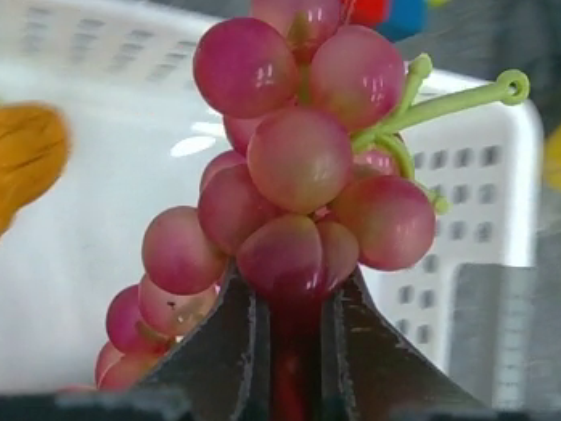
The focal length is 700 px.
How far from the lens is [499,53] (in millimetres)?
353

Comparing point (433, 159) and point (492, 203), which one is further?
point (433, 159)

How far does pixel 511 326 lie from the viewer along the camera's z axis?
0.821ft

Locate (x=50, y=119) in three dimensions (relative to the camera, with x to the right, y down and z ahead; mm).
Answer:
(-68, -27, 207)

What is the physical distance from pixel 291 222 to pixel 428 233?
1.11 inches

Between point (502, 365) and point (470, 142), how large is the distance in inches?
3.36

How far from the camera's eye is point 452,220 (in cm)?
27.9

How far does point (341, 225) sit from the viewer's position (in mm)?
128

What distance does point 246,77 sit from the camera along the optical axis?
12.2 cm

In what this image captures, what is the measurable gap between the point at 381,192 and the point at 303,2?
39 millimetres

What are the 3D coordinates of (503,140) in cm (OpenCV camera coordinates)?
(8.4, -2.6, 25.5)

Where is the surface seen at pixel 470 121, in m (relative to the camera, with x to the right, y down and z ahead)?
(0.073, -0.035, 0.264)

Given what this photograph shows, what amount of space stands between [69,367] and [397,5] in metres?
0.199

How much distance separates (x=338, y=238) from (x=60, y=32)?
0.134 metres

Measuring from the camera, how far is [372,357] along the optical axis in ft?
0.289

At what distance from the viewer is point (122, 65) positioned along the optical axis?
24.5 centimetres

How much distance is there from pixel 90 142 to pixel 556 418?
0.852 feet

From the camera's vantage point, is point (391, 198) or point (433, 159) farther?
point (433, 159)

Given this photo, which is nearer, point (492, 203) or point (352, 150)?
point (352, 150)

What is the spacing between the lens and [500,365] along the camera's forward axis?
249mm

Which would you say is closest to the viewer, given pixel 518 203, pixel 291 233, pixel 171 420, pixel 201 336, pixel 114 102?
pixel 171 420

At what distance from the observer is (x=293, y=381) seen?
3.90 inches

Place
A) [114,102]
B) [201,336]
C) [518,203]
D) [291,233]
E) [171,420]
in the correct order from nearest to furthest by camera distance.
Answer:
[171,420], [201,336], [291,233], [518,203], [114,102]
